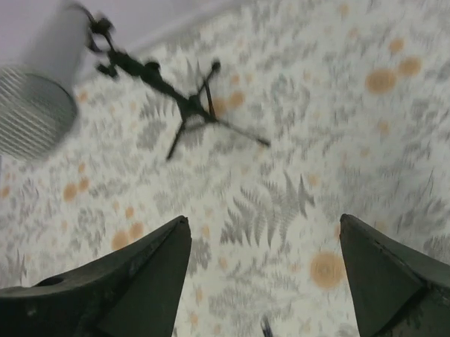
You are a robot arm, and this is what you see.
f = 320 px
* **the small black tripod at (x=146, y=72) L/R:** left
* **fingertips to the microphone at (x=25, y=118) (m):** 0.136
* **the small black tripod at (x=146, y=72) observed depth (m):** 0.383
